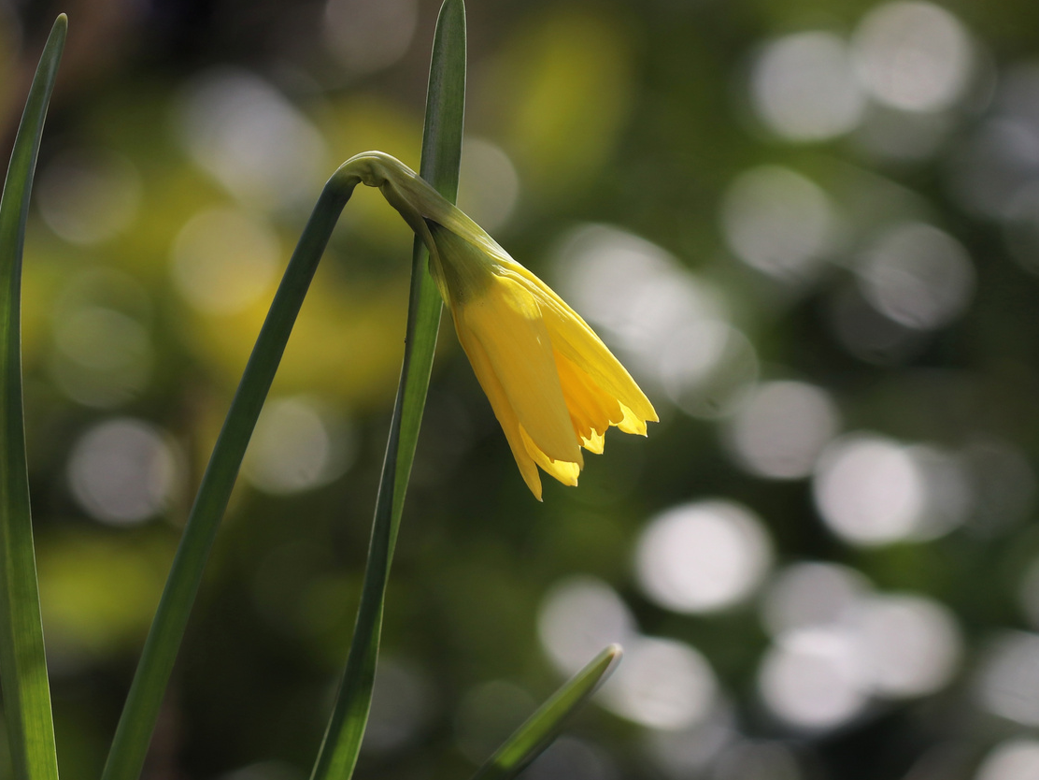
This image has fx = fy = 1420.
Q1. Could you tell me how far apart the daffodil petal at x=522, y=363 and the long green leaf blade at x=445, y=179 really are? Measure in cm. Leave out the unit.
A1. 3.5

